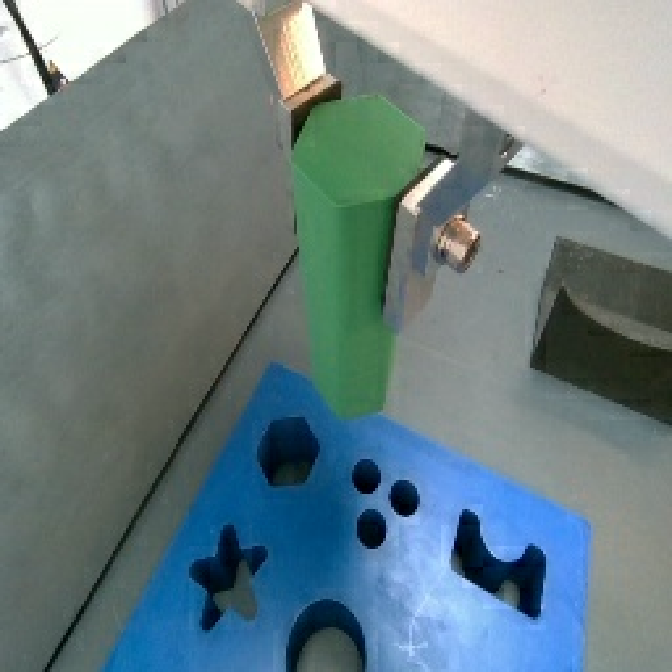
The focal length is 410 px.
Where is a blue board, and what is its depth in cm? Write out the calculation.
Position in the image: (374, 531)
Edge pixels: (187, 518), (581, 518)
Size in the image = 581 − 187 = 394 px
Real size ≈ 24.5 cm
Distance from the camera = focal length × real size / size in the image = 410 × 24.5 / 394 = 25.5 cm
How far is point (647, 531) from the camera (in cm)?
29.4
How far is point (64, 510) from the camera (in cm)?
27.6
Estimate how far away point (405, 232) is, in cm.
11.1
